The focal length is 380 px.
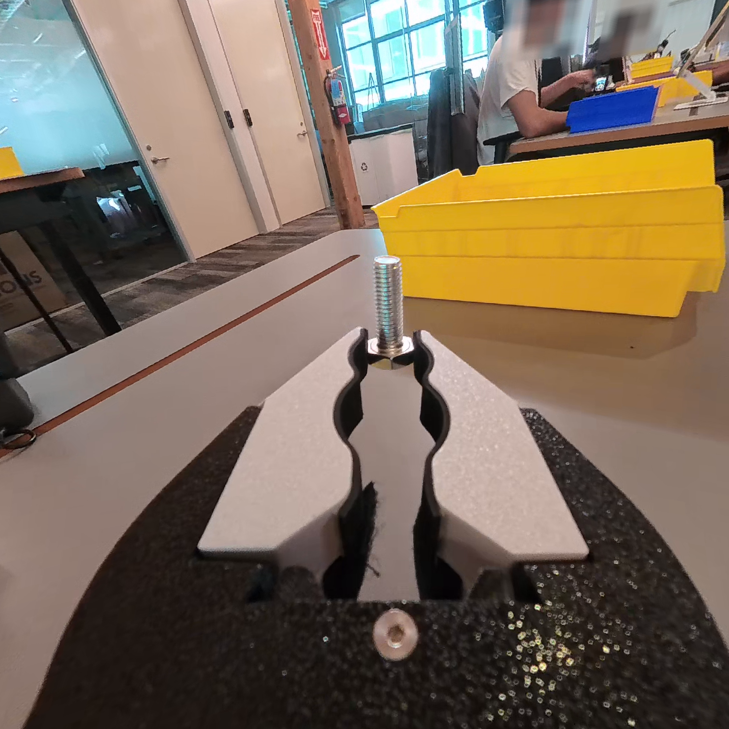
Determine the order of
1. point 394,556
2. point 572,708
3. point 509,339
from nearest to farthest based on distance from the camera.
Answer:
point 572,708 → point 394,556 → point 509,339

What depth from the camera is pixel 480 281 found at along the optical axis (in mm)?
372

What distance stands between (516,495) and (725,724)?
3.7 cm

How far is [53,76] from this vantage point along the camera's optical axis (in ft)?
9.989

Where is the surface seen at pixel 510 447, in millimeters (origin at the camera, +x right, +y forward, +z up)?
(33, 81, -18)

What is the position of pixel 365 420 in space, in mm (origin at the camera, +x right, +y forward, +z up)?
(3, 269, -40)

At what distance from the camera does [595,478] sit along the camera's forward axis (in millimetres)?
73

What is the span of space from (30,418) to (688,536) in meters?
0.492

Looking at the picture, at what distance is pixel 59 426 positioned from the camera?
13.89 inches

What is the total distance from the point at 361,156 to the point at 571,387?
189.55 inches

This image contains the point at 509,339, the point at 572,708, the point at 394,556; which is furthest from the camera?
the point at 509,339

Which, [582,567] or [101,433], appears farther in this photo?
[101,433]

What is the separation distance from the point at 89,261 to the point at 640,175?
404.8 cm

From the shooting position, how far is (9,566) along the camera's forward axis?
0.750 ft

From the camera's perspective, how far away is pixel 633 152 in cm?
39.1

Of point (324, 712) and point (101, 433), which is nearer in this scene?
point (324, 712)

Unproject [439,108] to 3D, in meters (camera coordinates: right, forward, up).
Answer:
(0.360, 1.760, 1.184)

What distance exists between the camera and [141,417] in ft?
1.109

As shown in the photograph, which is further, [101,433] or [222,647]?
[101,433]

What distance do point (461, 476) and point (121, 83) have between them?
14.693 feet

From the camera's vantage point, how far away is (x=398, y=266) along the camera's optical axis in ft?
0.399

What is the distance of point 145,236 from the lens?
3718mm
